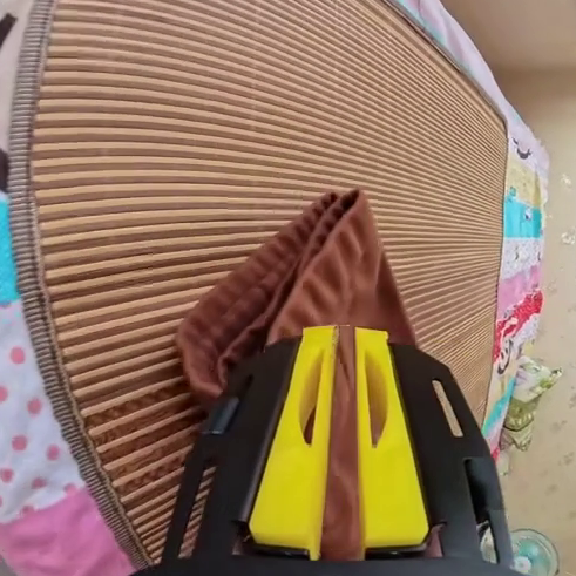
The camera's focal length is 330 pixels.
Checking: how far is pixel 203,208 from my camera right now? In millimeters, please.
I'd estimate 202 millimeters.
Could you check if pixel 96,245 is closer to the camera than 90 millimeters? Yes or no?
No.
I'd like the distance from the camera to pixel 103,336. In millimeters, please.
Roughly 166 millimeters from the viewpoint.
